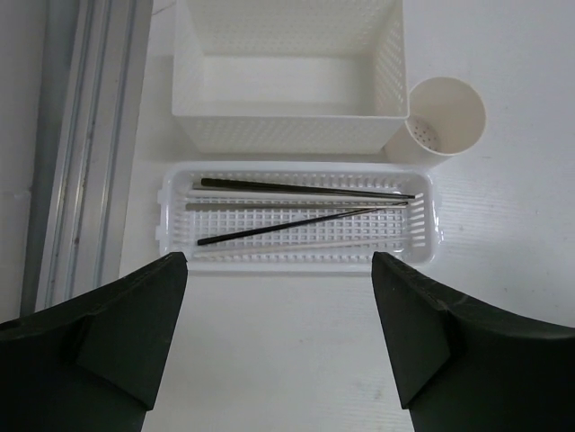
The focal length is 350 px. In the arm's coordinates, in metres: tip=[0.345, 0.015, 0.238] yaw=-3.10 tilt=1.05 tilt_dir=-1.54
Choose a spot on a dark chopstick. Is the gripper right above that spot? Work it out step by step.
Dark chopstick: pixel (220, 184)
Spot straight below the gripper: (280, 270)
Offset right in the image ≈ -0.062 m
Offset up in the image ≈ 0.091 m
Image right, in the arm's axes = (cos(yaw), sin(yaw)) = (cos(-3.10), sin(-3.10)) = (-0.999, -0.042)
Image up, in the arm's axes = (-sin(yaw), cos(yaw)) = (0.042, -0.999)
Move = offset right · image right + offset up · image up = -0.062 · (-0.999, -0.042) + 0.091 · (0.042, -0.999) = (0.066, -0.088) m
Target = tip + move = (0.345, 0.015) + (0.066, -0.088) = (0.411, -0.073) m
Distance to move = √(0.066² + (-0.088)²) = 0.110 m
Lined up (within 0.02 m)? 0.110 ≥ 0.02, so no
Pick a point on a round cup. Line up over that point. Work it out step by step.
Round cup: pixel (444, 126)
Spot straight below the gripper: (280, 270)
Offset right in the image ≈ 0.176 m
Offset up in the image ≈ 0.151 m
Image right, in the arm's axes = (cos(yaw), sin(yaw)) = (cos(-3.10), sin(-3.10)) = (-0.999, -0.042)
Image up, in the arm's axes = (-sin(yaw), cos(yaw)) = (0.042, -0.999)
Move = offset right · image right + offset up · image up = 0.176 · (-0.999, -0.042) + 0.151 · (0.042, -0.999) = (-0.169, -0.158) m
Target = tip + move = (0.345, 0.015) + (-0.169, -0.158) = (0.176, -0.143) m
Distance to move = √((-0.169)² + (-0.158)²) = 0.231 m
Lined up before moving (within 0.02 m)? 0.231 ≥ 0.02, so no
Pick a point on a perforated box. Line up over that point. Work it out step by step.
Perforated box: pixel (276, 76)
Spot straight below the gripper: (280, 270)
Offset right in the image ≈ -0.004 m
Offset up in the image ≈ 0.217 m
Image right, in the arm's axes = (cos(yaw), sin(yaw)) = (cos(-3.10), sin(-3.10)) = (-0.999, -0.042)
Image up, in the arm's axes = (-sin(yaw), cos(yaw)) = (0.042, -0.999)
Move = offset right · image right + offset up · image up = -0.004 · (-0.999, -0.042) + 0.217 · (0.042, -0.999) = (0.013, -0.217) m
Target = tip + move = (0.345, 0.015) + (0.013, -0.217) = (0.358, -0.202) m
Distance to move = √(0.013² + (-0.217)²) = 0.217 m
Lined up before moving (within 0.02 m)? 0.217 ≥ 0.02, so no
